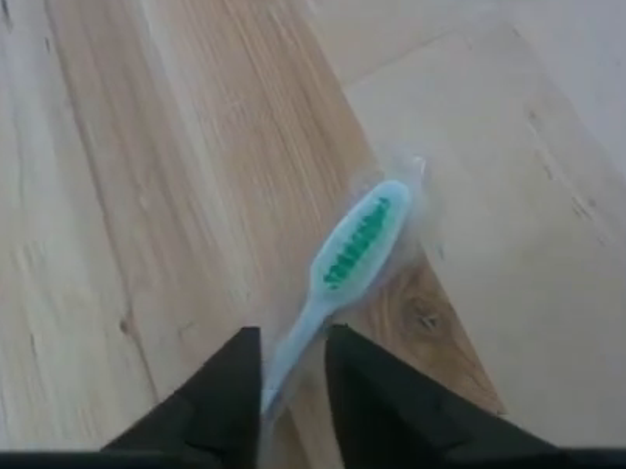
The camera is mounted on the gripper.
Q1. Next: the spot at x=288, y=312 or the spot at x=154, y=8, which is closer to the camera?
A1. spot at x=288, y=312

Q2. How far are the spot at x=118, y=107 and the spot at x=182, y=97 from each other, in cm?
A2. 2.2

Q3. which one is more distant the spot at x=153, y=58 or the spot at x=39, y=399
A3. spot at x=153, y=58

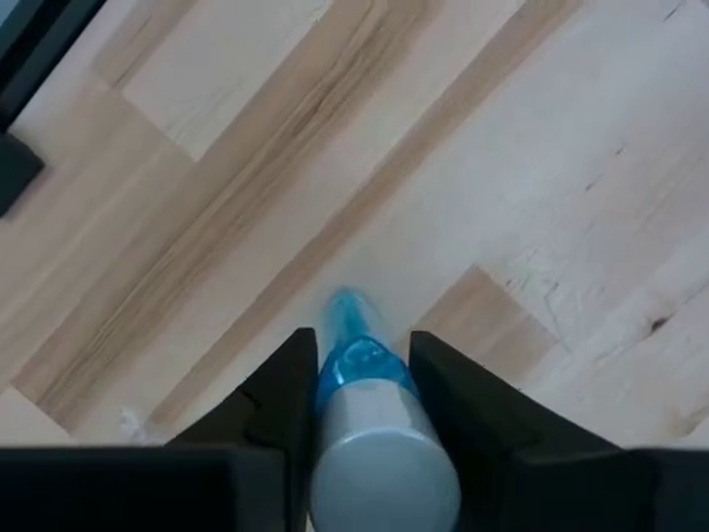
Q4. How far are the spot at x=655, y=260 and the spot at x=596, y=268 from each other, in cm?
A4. 1.8

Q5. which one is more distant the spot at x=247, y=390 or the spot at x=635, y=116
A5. spot at x=635, y=116

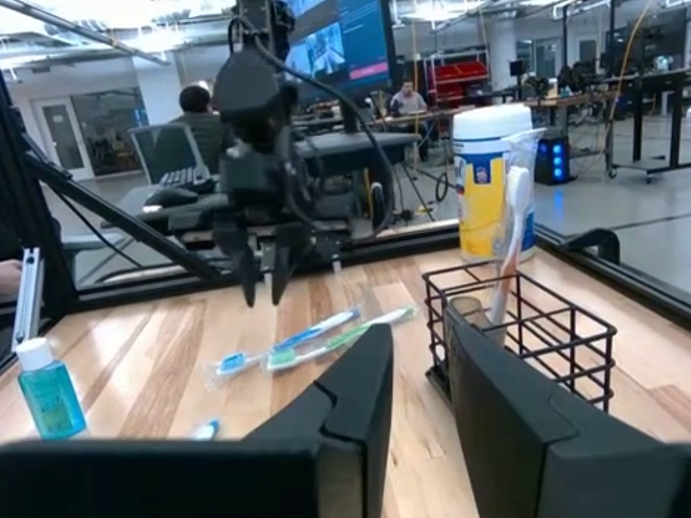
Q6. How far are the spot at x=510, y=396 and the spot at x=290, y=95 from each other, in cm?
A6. 48.9

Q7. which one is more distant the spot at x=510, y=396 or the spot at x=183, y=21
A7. spot at x=183, y=21

